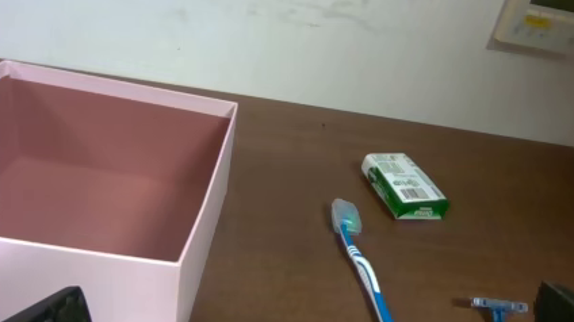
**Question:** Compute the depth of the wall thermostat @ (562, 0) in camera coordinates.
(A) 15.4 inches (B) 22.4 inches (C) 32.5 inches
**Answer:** B

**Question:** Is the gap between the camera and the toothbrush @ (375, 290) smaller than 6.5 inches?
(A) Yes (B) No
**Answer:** B

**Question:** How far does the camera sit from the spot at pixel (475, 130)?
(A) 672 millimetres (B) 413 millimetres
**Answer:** A

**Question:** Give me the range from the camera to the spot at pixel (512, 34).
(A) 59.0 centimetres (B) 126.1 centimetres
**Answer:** A

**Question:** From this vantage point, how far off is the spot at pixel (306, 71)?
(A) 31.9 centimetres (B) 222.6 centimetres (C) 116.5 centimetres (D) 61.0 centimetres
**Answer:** D

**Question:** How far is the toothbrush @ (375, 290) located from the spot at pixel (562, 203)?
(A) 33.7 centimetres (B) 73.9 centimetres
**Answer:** A

